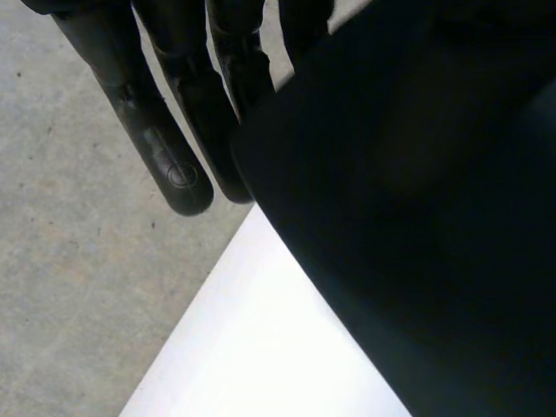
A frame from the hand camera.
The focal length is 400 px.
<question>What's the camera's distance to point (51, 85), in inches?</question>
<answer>about 18.6 inches</answer>
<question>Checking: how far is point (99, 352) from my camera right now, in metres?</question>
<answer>about 0.527 metres</answer>
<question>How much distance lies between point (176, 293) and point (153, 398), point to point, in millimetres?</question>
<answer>about 136 millimetres</answer>
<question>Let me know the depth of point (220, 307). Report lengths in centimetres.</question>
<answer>about 43.3 centimetres</answer>
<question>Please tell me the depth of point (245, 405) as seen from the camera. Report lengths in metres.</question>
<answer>about 0.278 metres</answer>
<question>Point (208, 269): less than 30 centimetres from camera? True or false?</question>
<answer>false</answer>
